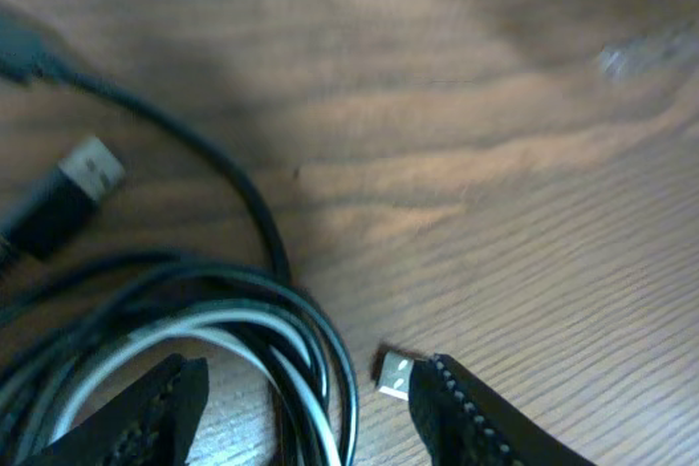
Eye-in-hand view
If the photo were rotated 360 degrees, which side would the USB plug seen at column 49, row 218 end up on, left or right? left
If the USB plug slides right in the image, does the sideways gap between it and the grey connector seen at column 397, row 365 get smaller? yes
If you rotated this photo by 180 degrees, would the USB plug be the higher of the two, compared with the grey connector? no
